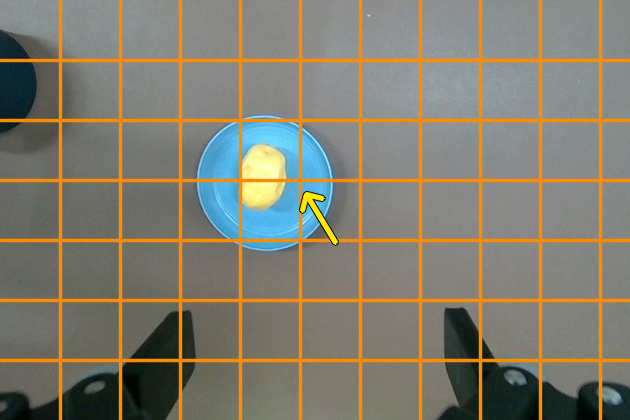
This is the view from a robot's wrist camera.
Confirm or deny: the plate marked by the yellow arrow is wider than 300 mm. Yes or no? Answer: no
